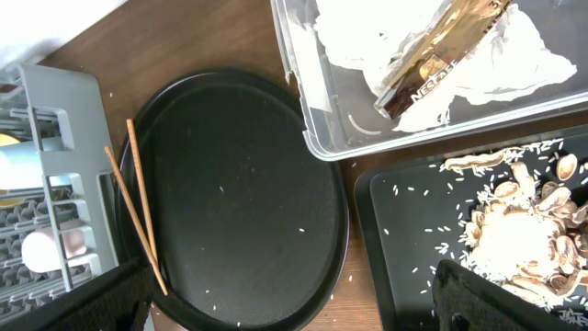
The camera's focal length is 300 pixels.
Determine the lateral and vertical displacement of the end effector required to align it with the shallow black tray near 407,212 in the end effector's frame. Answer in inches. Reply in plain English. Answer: Aligning the claw with the shallow black tray near 407,212 in the tool frame takes 4.7 inches to the right and 4.0 inches down.
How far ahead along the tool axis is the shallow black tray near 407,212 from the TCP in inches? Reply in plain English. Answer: The remaining forward travel before the fingers are even with the shallow black tray near 407,212 is 7.5 inches.
